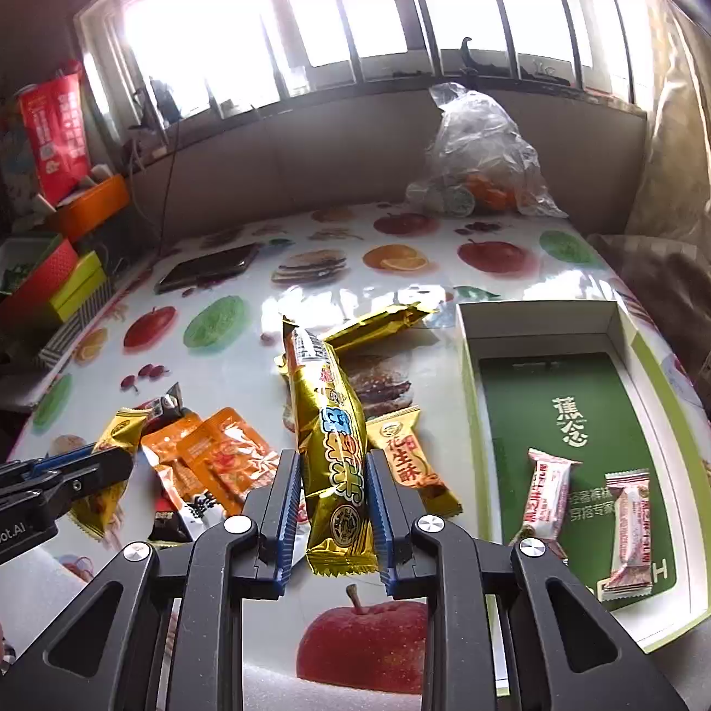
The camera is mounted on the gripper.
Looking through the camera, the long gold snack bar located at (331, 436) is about 12 cm away.
